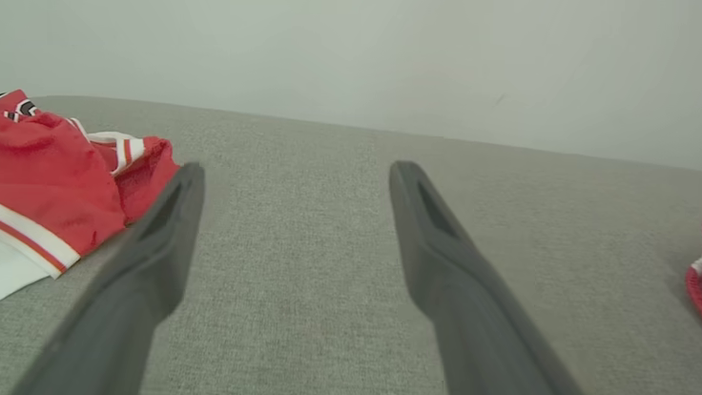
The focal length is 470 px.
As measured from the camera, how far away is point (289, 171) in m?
0.359

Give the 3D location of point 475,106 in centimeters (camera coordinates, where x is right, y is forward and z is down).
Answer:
(16.6, 64.2, -12.3)

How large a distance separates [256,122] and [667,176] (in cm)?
40.7

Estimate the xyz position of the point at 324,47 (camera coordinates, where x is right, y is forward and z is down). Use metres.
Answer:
(-0.032, 0.574, -0.189)

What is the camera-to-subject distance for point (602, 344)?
0.275m

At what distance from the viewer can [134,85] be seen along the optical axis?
0.574 metres

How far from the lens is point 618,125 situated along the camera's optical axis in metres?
0.679

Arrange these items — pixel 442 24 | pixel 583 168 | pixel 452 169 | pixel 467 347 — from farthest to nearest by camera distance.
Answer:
pixel 442 24 → pixel 583 168 → pixel 452 169 → pixel 467 347

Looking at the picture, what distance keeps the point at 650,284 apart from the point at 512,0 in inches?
15.05

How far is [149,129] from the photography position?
389 mm

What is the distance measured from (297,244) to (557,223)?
0.644ft

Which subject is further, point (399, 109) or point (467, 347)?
point (399, 109)

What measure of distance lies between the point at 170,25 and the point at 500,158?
0.410 meters

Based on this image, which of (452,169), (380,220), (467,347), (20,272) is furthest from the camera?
(452,169)

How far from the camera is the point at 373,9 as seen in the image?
1.825 feet

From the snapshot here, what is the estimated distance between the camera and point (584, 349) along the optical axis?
27.1 centimetres

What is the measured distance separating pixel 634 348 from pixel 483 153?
0.221 meters

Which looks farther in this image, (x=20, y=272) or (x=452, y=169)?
(x=452, y=169)

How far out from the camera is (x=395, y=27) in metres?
0.571

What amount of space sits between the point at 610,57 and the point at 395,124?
11.29 inches

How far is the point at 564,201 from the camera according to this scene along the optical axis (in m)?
0.397

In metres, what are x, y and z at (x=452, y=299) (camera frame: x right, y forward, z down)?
(0.016, 0.082, 0.016)

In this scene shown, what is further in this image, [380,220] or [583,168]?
[583,168]
